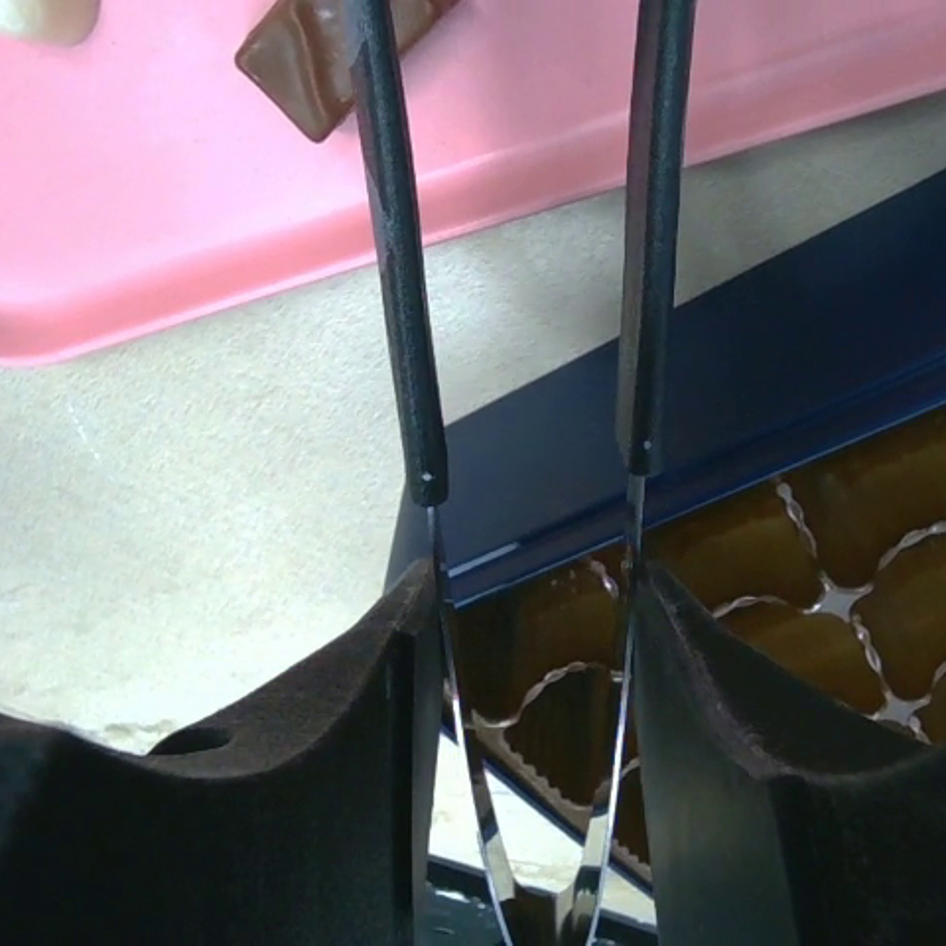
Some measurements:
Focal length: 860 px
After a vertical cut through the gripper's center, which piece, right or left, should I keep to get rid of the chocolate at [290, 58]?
right

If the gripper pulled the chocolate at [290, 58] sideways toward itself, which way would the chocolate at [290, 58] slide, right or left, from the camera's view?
right

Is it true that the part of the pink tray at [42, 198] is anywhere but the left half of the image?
no

